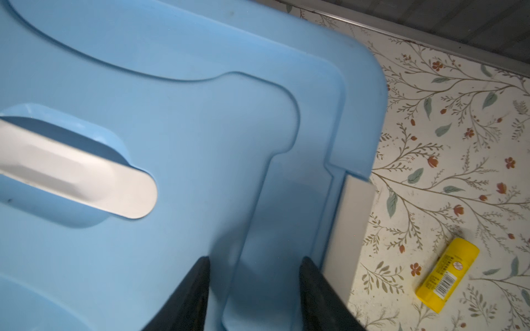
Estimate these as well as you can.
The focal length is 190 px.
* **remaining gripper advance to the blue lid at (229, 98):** 4.7 centimetres.
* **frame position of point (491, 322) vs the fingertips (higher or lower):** Lower.
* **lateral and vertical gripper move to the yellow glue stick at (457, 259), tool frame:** Right 27.0 centimetres and down 13.1 centimetres.
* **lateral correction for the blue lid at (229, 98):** Left.
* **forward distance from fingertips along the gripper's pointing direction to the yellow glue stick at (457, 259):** 10.1 centimetres.
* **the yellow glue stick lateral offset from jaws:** Right 27.0 centimetres.
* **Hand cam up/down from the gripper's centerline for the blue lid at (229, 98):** Up.
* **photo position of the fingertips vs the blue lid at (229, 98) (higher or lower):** Lower.
